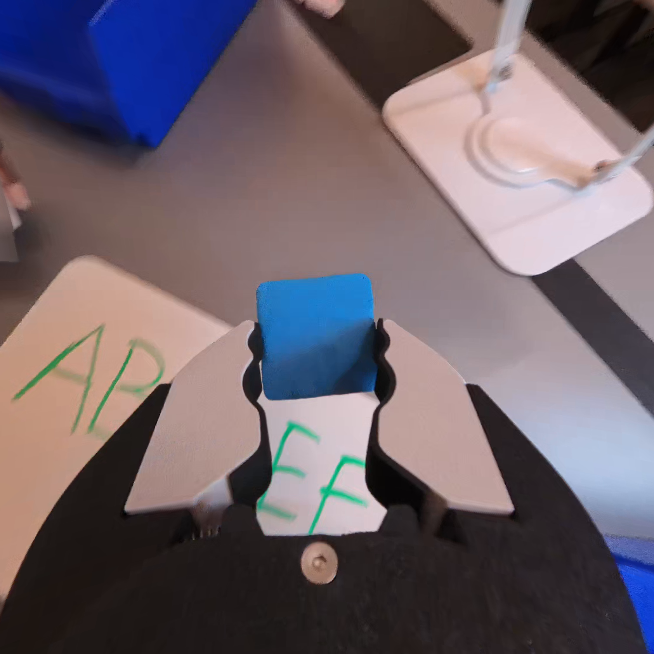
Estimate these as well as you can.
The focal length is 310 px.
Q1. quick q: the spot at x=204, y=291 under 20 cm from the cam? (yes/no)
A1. No.

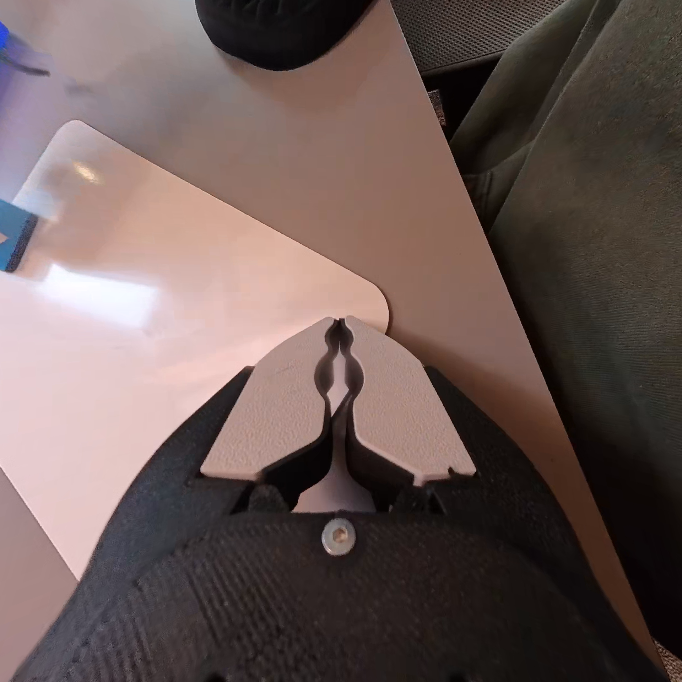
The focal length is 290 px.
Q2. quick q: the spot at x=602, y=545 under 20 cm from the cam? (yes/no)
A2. Yes.

